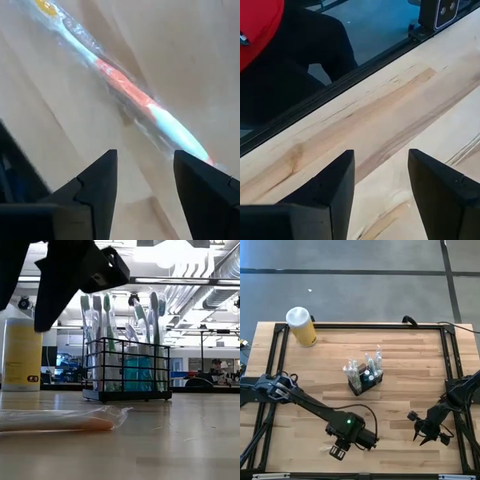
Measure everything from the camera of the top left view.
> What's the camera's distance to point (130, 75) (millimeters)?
165 millimeters
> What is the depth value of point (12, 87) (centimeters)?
19.0 centimeters
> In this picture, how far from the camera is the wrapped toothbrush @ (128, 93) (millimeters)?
171 millimeters
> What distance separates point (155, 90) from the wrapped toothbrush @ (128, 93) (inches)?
0.8 inches
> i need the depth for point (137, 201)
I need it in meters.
0.213 meters
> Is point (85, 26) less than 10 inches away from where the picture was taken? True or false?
true
